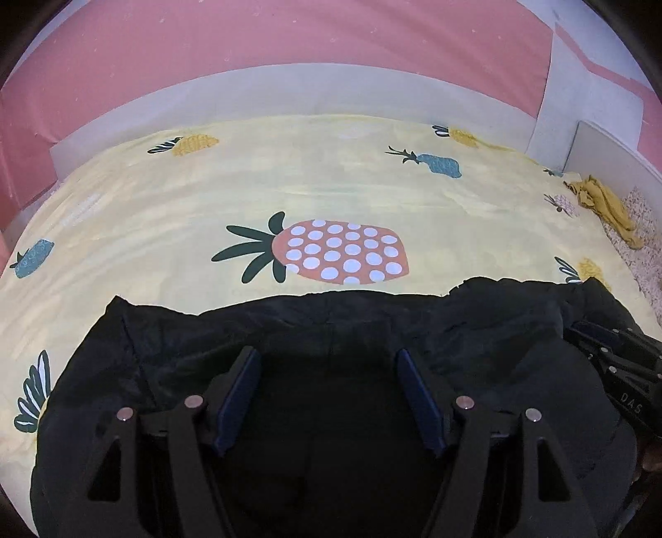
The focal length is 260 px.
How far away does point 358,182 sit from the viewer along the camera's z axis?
36.2 centimetres

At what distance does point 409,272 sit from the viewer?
24.8cm

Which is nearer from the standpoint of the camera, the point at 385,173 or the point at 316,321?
the point at 316,321

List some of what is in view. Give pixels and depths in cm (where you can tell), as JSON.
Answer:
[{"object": "crumpled mustard-yellow cloth", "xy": [604, 203]}, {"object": "white ledge", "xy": [289, 86], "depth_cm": 48.1}, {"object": "large black garment", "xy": [475, 331], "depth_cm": 15.4}, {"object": "yellow pineapple-print bedsheet", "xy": [331, 177], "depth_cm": 36.4}, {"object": "pink wall", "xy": [289, 32]}, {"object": "speckled mat", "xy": [645, 248]}]

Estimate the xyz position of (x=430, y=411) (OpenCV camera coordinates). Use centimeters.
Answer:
(3.6, 4.3, 7.5)

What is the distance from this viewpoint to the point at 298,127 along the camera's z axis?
499 millimetres

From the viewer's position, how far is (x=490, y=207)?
357 millimetres

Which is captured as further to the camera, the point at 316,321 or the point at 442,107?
the point at 442,107

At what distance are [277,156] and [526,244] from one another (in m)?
0.44

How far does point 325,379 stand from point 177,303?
0.15 m

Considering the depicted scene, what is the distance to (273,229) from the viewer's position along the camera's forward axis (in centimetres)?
27.5

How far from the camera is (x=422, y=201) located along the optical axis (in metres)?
0.34

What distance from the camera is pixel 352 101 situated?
1.748 ft

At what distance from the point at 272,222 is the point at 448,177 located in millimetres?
348

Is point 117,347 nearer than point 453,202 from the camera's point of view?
Yes

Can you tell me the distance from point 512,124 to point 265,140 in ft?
2.72

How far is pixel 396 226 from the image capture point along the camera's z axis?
296 mm

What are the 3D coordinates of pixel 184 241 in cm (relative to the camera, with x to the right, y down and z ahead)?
(-15.8, -4.9, 25.2)
